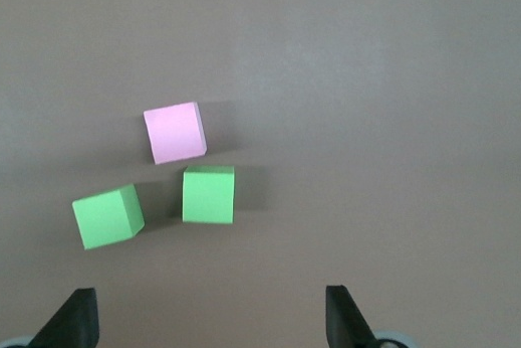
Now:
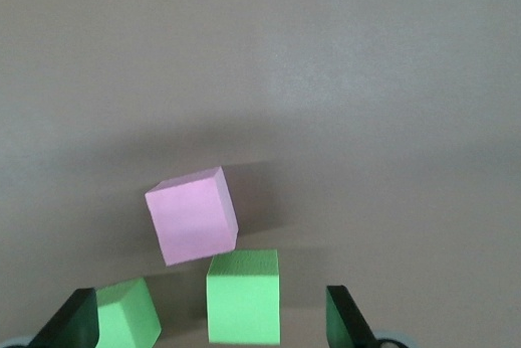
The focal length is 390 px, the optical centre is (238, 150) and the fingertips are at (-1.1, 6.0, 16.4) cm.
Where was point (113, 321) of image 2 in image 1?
[114, 203]
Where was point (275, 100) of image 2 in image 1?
[238, 57]
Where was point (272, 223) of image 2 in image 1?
[231, 147]
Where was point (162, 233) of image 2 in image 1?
[153, 140]
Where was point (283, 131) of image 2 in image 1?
[243, 80]
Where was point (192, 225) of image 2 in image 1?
[175, 136]
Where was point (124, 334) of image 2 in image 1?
[121, 214]
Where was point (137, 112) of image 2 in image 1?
[136, 59]
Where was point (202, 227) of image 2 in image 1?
[182, 138]
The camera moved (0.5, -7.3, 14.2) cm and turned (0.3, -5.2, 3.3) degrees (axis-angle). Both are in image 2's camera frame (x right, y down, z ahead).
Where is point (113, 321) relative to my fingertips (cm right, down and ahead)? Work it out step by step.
In image 1: (114, 203)
Lens distortion: small
With the camera's turn undone = (114, 203) rotated by (-0.3, 5.2, -3.3) degrees = (155, 210)
Parallax in y = 210 - 321 = -111 px
Pixels from centre = 210 - 150 = 60 px
Depth = (focal length · move down - pixels from centre · move ahead) / parallax = (390 · (-7.3) - 60 · 14.2) / (-111) = (-2847 - 852) / (-111) = -3699 / (-111) = 33.3 cm
Right of the camera = (x - centre x) · depth / focal length = (113 - 238) · 33.3 / 390 = -10.7 cm
Down from the camera = (y - centre y) · depth / focal length = (321 - 150) · 33.3 / 390 = 14.6 cm
From the fingertips = (right, down, depth) - fingertips = (-10.7, 14.6, 33.3) - (-1.1, 6.0, 16.4) = (-9.6, 8.6, 16.9) cm
Between the fingers? no
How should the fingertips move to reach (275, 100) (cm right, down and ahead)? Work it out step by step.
In image 1: (238, 57)
Lens distortion: small
With the camera's turn undone = (238, 57) rotated by (-0.3, 5.2, -3.3) degrees = (268, 58)
Parallax in y = 58 - 100 = -42 px
Pixels from centre = 58 - 150 = -92 px
Depth = (focal length · move down - pixels from centre · move ahead) / parallax = (390 · (-7.3) - (-92) · 14.2) / (-42) = (-2847 - (-1306.4)) / (-42) = -1540.6 / (-42) = 36.7 cm
Right of the camera = (x - centre x) · depth / focal length = (275 - 238) · 36.7 / 390 = 3.5 cm
Down from the camera = (y - centre y) · depth / focal length = (100 - 150) · 36.7 / 390 = -4.7 cm
From the fingertips = (right, down, depth) - fingertips = (3.5, -4.7, 36.7) - (-1.1, 6.0, 16.4) = (4.6, -10.7, 20.3) cm
Between the fingers? no
